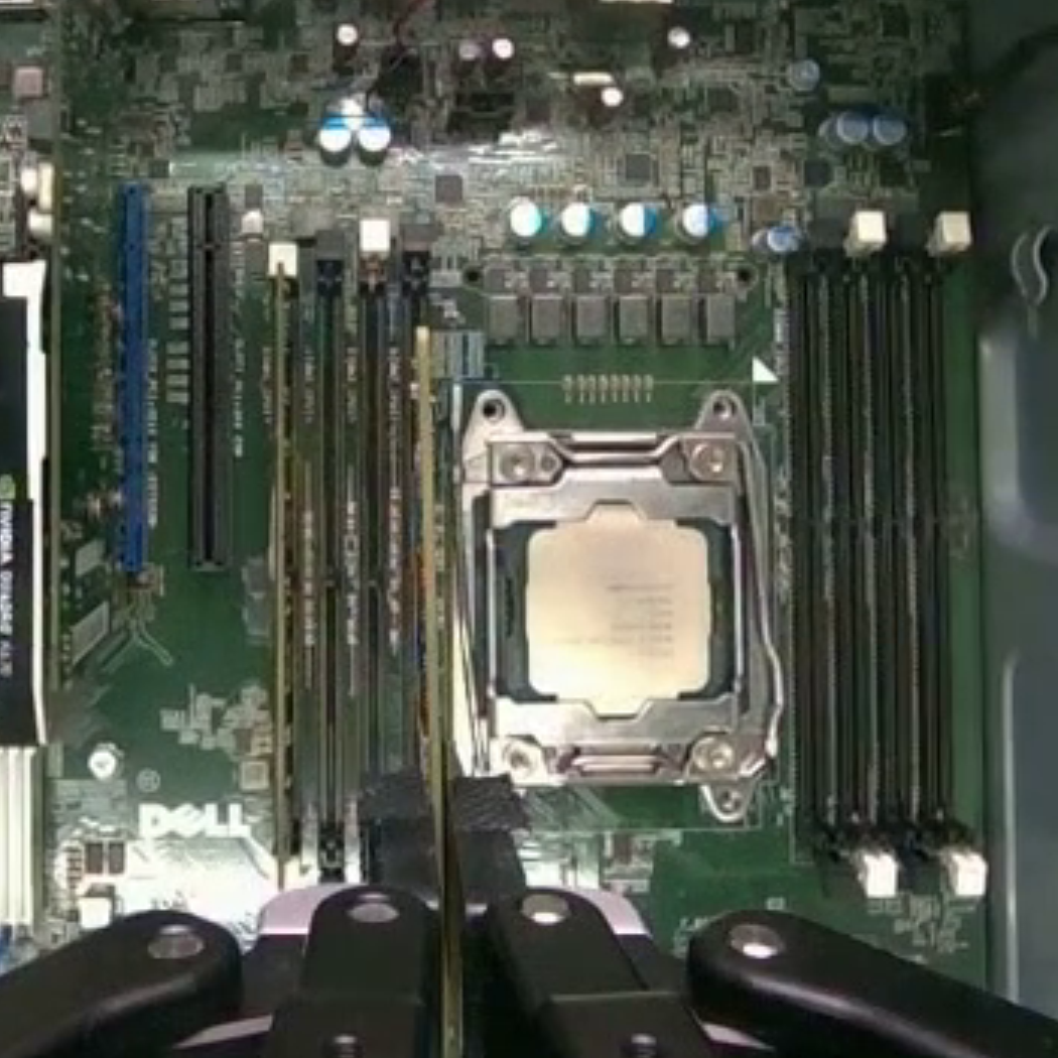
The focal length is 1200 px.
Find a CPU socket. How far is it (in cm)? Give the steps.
Location: (618, 657)
Opposite edges: (618, 433), (618, 781)
Span in pixels = 781 - 433 = 348 px
Actual span ≈ 8.2 cm
Distance = focal length · actual span / span in pixels = 1200 · 8.2 / 348 = 28.3 cm
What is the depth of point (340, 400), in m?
0.286
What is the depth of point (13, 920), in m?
0.275
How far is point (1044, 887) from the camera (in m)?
0.269
